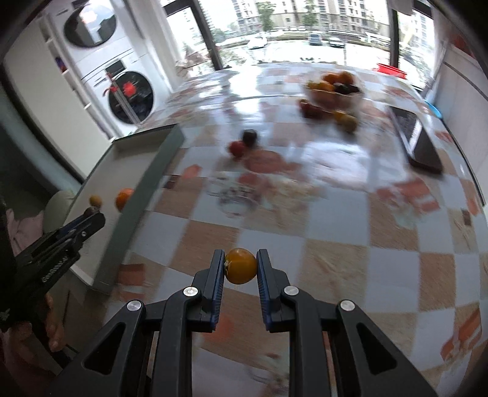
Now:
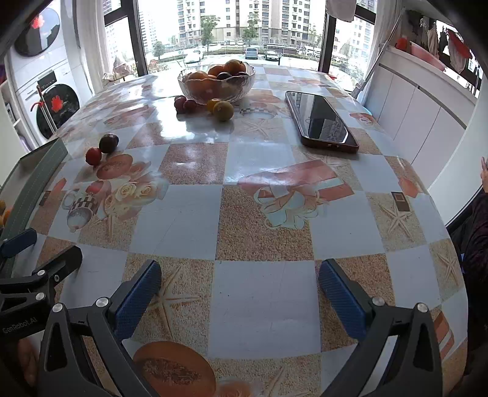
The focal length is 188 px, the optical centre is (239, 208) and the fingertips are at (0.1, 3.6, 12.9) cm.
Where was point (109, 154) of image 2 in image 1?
[249, 148]
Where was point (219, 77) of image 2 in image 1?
[337, 88]
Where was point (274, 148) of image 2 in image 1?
[390, 163]
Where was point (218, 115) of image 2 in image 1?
[346, 127]
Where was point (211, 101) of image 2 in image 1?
[337, 112]
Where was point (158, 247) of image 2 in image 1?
[329, 235]
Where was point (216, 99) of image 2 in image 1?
[341, 111]
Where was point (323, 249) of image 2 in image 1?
[423, 245]
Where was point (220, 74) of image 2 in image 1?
[335, 84]
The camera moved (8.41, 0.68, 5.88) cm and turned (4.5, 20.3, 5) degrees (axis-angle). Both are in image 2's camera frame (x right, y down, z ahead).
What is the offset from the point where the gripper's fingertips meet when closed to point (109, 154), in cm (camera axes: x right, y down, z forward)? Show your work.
Match in image 1: (249, 148)
Lens distortion: too large to triangulate
Depth by eye ≈ 19.1 cm
Right of the camera ≈ -16.6 cm
Down from the camera ≈ -6.9 cm
From the fingertips = (right, down, depth) - fingertips = (-16.6, -6.9, 19.1) - (0.1, 3.6, 12.9) = (-16.7, -10.5, 6.2) cm
Between the fingers? no
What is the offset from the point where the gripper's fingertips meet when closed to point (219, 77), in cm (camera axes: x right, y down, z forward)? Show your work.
Match in image 1: (337, 88)
Lens distortion: too large to triangulate
Depth by eye ≈ 23.8 cm
Right of the camera ≈ -3.1 cm
Down from the camera ≈ -20.3 cm
From the fingertips = (right, down, depth) - fingertips = (-3.1, -20.3, 23.8) - (0.1, 3.6, 12.9) = (-3.2, -23.9, 10.9) cm
Between the fingers? no
